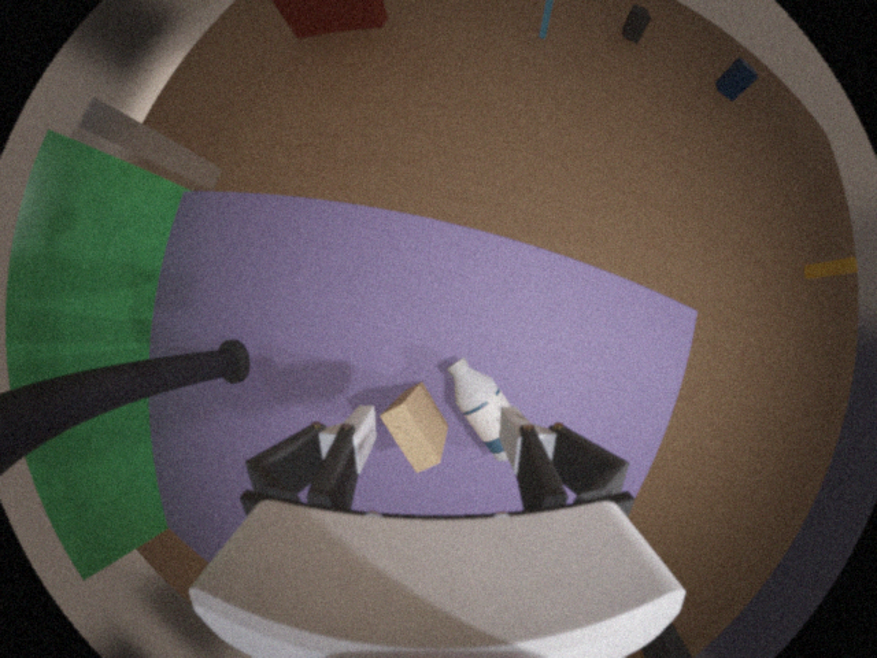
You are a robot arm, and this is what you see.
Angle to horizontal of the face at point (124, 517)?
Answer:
90°
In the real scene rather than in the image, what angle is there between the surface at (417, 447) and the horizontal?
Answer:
0°
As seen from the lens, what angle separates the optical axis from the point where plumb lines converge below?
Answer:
6°
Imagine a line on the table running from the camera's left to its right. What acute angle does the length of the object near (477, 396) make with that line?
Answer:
56°
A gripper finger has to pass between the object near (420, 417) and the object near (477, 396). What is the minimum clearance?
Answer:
3.5 cm
